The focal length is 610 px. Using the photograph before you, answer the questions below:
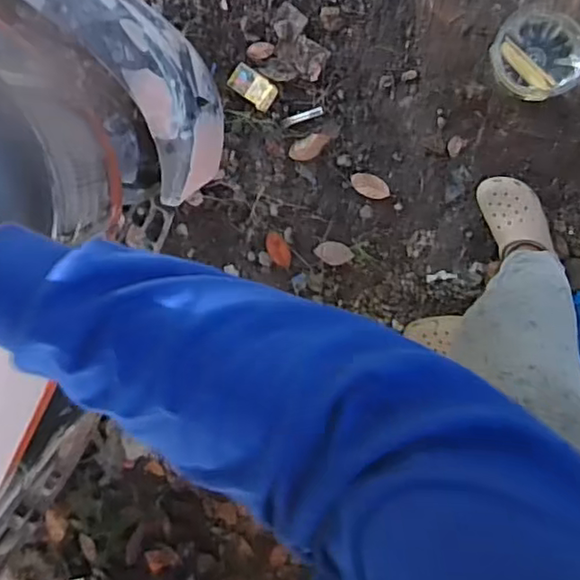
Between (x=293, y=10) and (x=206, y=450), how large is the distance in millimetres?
1126

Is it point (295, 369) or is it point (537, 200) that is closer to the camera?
point (295, 369)

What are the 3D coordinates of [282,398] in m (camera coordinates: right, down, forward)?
(-0.001, 0.053, 0.332)

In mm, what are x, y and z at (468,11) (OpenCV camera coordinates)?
(372, -579, 1145)

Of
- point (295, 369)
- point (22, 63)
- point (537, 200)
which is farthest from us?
point (537, 200)

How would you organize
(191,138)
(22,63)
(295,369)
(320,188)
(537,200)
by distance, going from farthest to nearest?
(320,188) > (537,200) > (191,138) > (22,63) > (295,369)

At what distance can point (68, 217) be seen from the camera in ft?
1.936

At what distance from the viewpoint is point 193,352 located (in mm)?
337

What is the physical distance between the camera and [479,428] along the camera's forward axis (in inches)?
12.75

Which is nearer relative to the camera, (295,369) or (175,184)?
(295,369)

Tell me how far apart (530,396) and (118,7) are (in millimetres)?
650

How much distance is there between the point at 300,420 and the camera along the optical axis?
1.080 feet

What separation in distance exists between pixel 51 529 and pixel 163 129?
1.319 meters

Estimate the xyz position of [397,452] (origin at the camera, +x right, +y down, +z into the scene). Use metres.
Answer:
(0.055, 0.077, 0.313)

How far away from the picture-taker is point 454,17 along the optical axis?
45.50 inches

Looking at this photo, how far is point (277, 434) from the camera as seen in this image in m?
0.331

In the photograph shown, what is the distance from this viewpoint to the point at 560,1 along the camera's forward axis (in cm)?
109.1

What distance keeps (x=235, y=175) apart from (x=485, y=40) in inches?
24.62

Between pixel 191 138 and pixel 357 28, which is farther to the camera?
pixel 357 28

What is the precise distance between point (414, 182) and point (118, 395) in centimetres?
105.0

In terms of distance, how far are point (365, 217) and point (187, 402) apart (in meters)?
1.042

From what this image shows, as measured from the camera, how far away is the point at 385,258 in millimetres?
1346

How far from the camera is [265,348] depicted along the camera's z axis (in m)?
0.340
